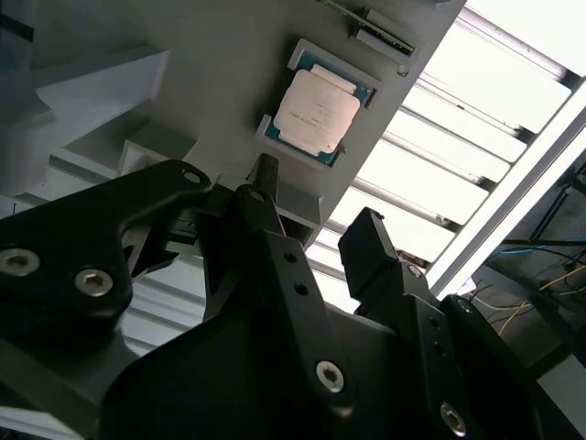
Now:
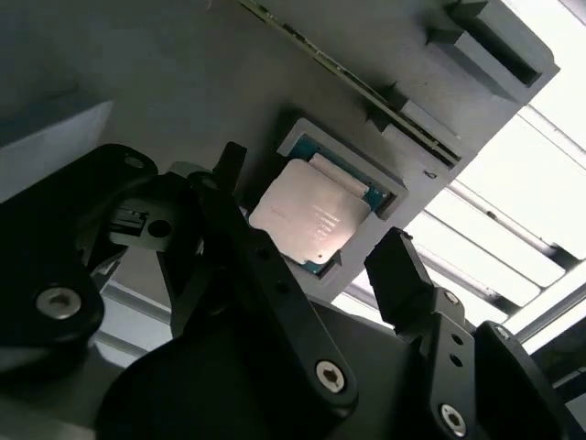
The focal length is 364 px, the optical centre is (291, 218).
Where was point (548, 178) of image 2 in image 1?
[497, 67]
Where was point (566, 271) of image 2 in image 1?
[527, 146]
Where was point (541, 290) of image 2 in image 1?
[510, 165]
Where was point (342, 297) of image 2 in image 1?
[350, 190]
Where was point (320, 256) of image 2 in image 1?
[329, 146]
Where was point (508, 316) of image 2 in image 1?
[488, 193]
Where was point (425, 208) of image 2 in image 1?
[402, 104]
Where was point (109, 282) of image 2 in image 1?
hidden
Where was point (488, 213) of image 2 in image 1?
[458, 106]
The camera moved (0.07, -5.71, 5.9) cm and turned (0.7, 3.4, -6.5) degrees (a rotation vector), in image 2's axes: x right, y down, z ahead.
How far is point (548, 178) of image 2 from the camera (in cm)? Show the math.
In image 1: (497, 67)
Lens distortion: small
Corrected for the turn = (497, 67) rotated by (-0.7, -3.4, 6.5) degrees = (483, 99)
Shift in y = 99 - 178 = -79 px
Pixels from centre = 99 - 218 = -119 px
Depth = (focal length * move down - pixels from centre * move ahead) / shift = (364 * (-5.71) - (-119) * 5.9) / (-79) = (-2078.44 - (-702.1)) / (-79) = -1376.34 / (-79) = 17.4 cm
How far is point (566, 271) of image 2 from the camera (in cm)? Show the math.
In image 1: (527, 146)
Lens distortion: small
Corrected for the turn = (527, 146) rotated by (-0.7, -3.4, 6.5) degrees = (503, 178)
Shift in y = 178 - 271 = -93 px
Pixels from centre = 178 - 218 = -40 px
Depth = (focal length * move down - pixels from centre * move ahead) / shift = (364 * (-5.71) - (-40) * 5.9) / (-93) = (-2078.44 - (-236)) / (-93) = -1842.44 / (-93) = 19.8 cm
